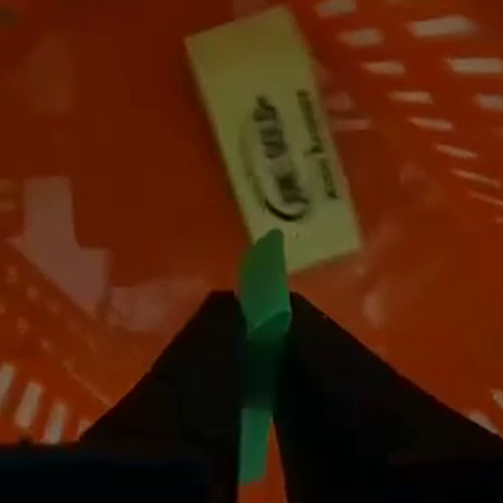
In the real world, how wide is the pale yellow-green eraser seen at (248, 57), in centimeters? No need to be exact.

About 2 cm.

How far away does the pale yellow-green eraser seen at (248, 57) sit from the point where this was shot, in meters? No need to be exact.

I'd estimate 0.11 m.

